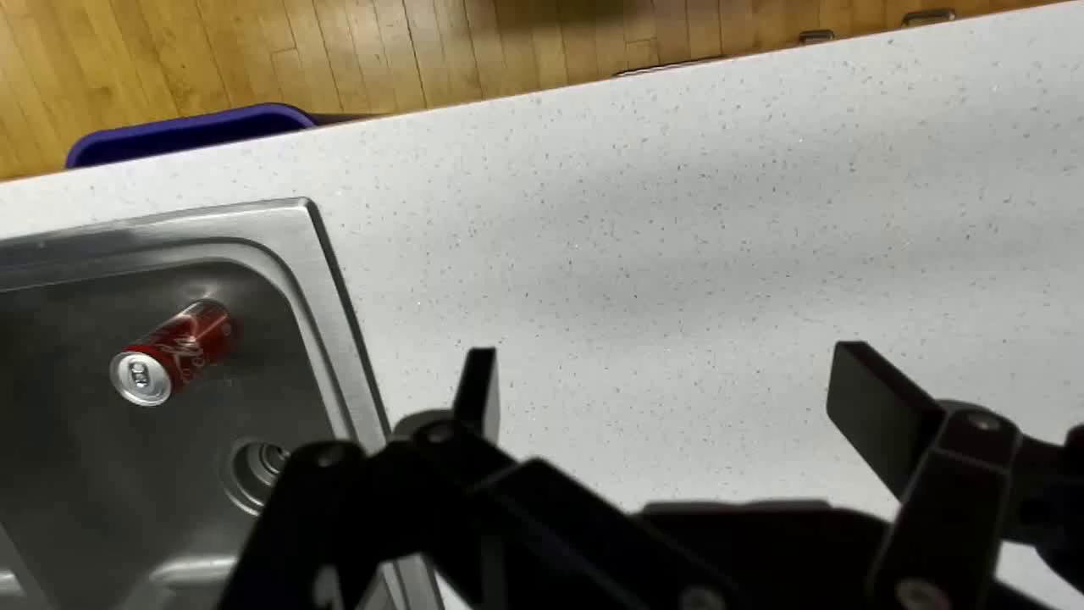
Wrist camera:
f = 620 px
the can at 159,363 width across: 6 cm
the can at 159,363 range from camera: 52 cm
